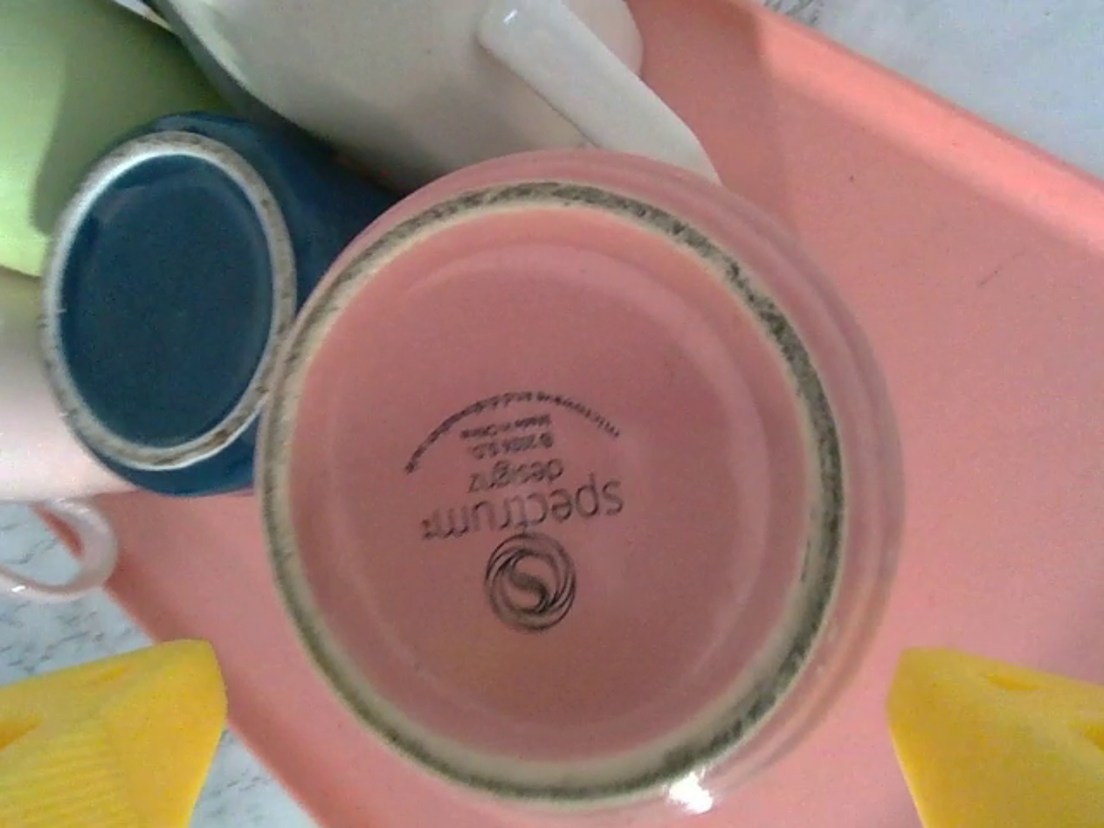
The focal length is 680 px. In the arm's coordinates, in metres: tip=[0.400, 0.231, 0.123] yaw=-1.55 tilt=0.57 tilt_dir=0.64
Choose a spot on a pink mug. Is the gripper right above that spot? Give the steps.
Pink mug: pixel (561, 483)
Where the gripper would land: (556, 681)
Offset right in the image: about 0.005 m
Offset up in the image: about 0.028 m
Image right, in the arm's axes = (cos(yaw), sin(yaw)) = (cos(-1.55), sin(-1.55)) = (0.021, -1.000)
Image up, in the arm's axes = (-sin(yaw), cos(yaw)) = (1.000, 0.021)
Move = offset right * image right + offset up * image up = 0.005 * (0.021, -1.000) + 0.028 * (1.000, 0.021) = (0.028, -0.004) m
Target = tip + move = (0.400, 0.231) + (0.028, -0.004) = (0.428, 0.227) m
Distance to move = sqrt(0.028^2 + (-0.004)^2) = 0.028 m
Lined up (within 0.02 m)? 0.028 >= 0.02, so no
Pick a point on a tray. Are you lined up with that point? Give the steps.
Tray: pixel (966, 259)
Where the gripper would land: (556, 681)
Offset right in the image: about 0.070 m
Offset up in the image: about 0.078 m
Image right, in the arm's axes = (cos(yaw), sin(yaw)) = (cos(-1.55), sin(-1.55)) = (0.021, -1.000)
Image up, in the arm's axes = (-sin(yaw), cos(yaw)) = (1.000, 0.021)
Move = offset right * image right + offset up * image up = 0.070 * (0.021, -1.000) + 0.078 * (1.000, 0.021) = (0.079, -0.068) m
Target = tip + move = (0.400, 0.231) + (0.079, -0.068) = (0.479, 0.163) m
Distance to move = sqrt(0.079^2 + (-0.068)^2) = 0.104 m
Lined up (within 0.02 m)? 0.104 >= 0.02, so no
